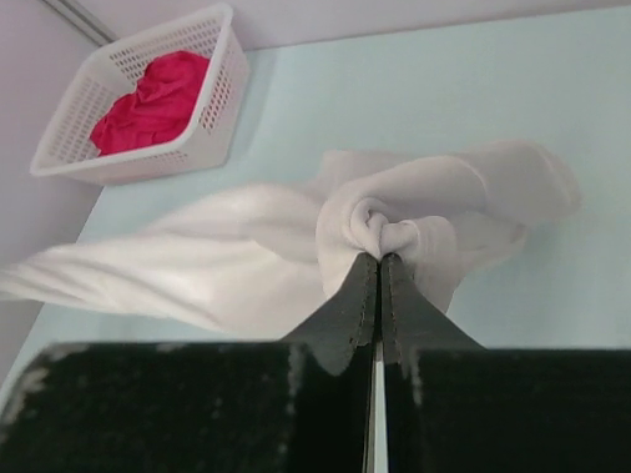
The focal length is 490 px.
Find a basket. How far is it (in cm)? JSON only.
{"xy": [111, 70], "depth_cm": 87.3}
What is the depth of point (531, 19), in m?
0.596
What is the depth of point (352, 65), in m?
0.698
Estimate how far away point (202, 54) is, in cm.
81.3
